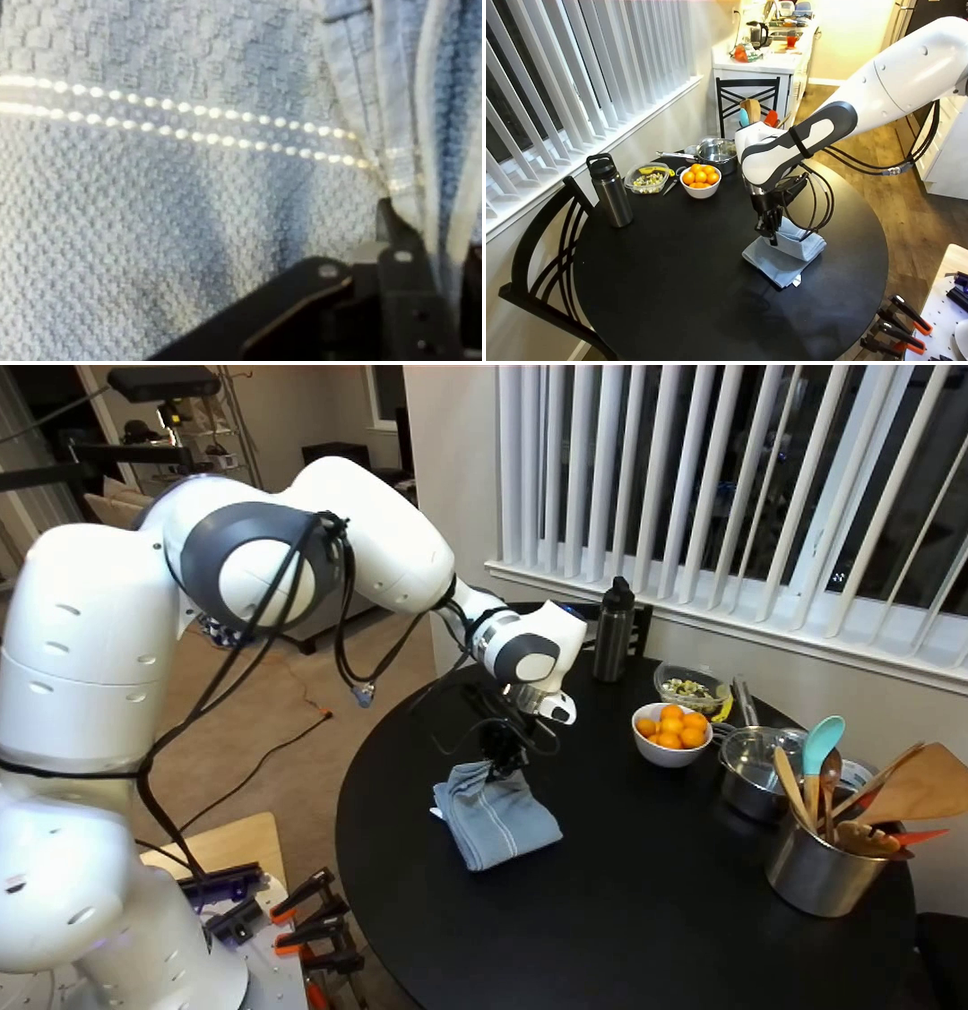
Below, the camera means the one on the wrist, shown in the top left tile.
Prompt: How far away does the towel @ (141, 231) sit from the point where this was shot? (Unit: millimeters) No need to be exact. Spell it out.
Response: one hundred seventy-two millimetres

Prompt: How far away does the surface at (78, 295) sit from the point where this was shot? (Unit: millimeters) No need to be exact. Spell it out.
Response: one hundred seventy-three millimetres

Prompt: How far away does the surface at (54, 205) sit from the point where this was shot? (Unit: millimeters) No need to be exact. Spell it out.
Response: one hundred seventy millimetres

